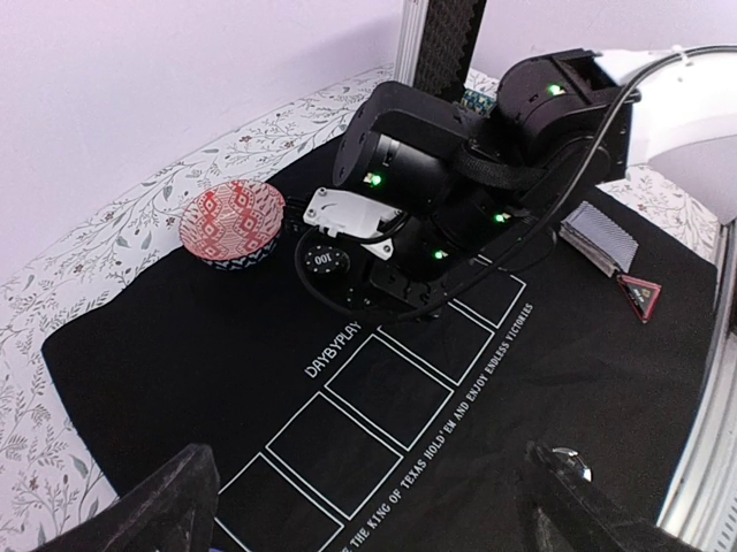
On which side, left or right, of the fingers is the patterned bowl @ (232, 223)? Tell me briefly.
The patterned bowl @ (232, 223) lies to the gripper's left.
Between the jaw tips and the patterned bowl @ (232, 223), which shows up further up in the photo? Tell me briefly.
In the photo, the patterned bowl @ (232, 223) appears further up.
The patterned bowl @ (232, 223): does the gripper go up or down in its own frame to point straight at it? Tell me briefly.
It's down.
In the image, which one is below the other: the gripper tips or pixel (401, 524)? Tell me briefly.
Pixel (401, 524) appears below the gripper tips in the image.
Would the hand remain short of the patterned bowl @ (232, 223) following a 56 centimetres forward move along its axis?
no
